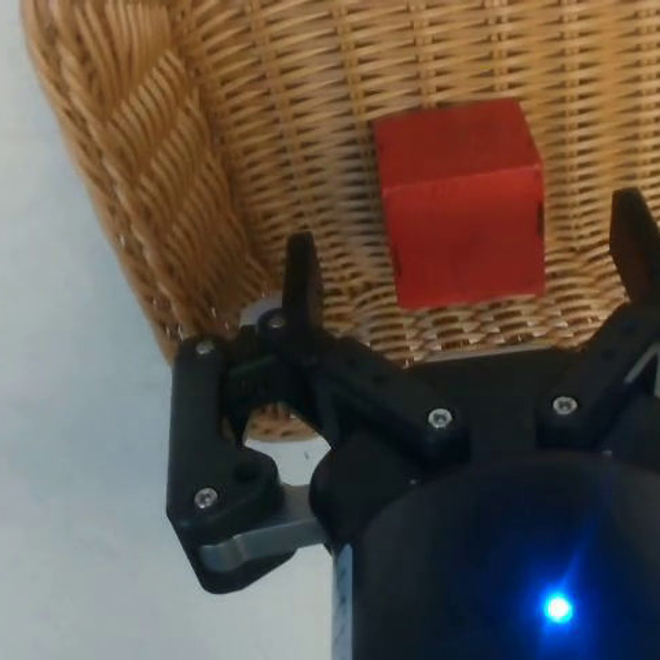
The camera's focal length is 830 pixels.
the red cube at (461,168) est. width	5 cm
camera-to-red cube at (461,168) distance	26 cm
